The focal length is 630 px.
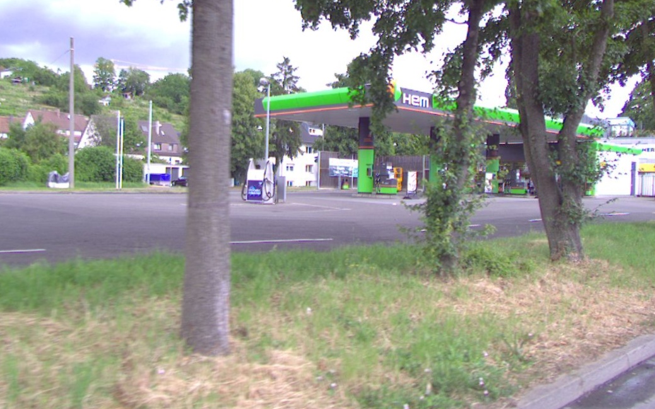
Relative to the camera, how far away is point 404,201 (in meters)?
7.44

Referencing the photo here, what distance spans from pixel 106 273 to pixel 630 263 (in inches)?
302

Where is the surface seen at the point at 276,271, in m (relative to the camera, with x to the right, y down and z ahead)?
(-0.57, 0.70, 6.76)

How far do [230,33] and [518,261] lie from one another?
5.71 metres

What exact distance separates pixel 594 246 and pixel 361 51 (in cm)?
550

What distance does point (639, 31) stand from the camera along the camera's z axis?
16878 mm

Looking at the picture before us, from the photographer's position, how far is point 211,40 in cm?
407

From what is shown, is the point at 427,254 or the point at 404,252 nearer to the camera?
the point at 427,254

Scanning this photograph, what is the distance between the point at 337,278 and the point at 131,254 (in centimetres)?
218

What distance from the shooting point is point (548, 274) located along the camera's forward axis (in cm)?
819

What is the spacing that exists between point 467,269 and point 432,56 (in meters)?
2.60

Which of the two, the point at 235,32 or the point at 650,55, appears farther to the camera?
the point at 650,55

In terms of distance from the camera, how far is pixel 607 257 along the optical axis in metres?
9.92

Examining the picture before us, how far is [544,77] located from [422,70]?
305 centimetres

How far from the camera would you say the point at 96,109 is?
73.6 meters

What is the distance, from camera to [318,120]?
132ft

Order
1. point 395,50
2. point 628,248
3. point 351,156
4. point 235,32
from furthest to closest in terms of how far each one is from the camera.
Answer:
point 351,156, point 628,248, point 395,50, point 235,32

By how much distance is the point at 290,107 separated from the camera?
3443 cm

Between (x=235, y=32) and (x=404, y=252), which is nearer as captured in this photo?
(x=235, y=32)

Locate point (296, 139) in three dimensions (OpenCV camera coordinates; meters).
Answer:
(-3.96, -7.99, 79.12)

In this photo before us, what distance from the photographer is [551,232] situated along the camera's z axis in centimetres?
987

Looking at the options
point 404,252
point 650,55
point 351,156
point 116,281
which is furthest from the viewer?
point 351,156

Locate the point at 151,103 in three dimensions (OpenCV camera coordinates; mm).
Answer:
(-19281, -10624, 67008)
